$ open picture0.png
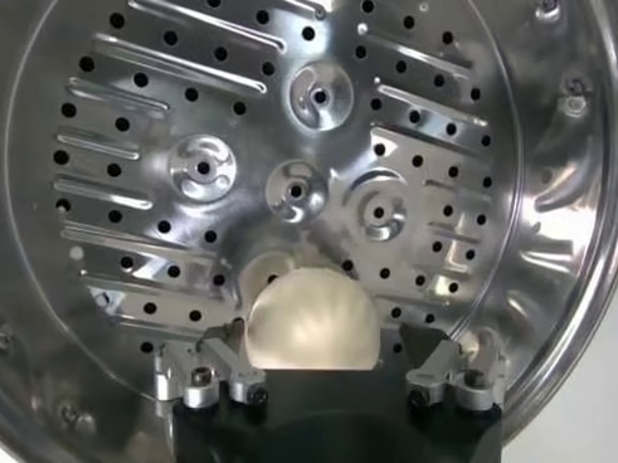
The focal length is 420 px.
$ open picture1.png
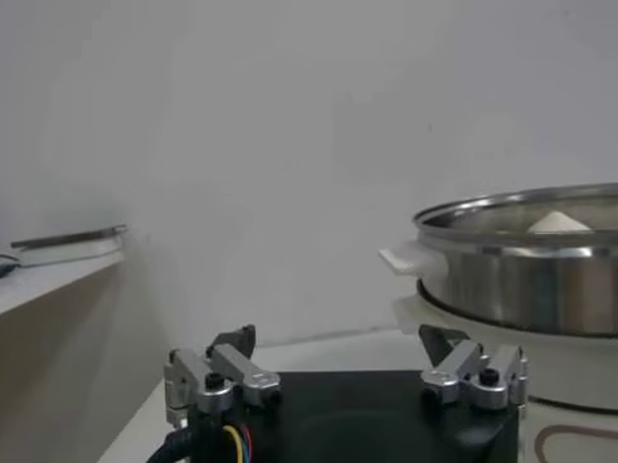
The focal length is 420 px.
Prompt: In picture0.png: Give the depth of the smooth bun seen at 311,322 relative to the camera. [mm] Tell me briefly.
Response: The camera is 233 mm from the smooth bun seen at 311,322.

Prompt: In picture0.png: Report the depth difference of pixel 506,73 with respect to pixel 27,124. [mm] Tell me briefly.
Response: 46 mm farther.

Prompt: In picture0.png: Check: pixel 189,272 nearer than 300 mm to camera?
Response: yep

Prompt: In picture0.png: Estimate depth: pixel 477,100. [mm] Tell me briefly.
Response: It's 238 mm away.

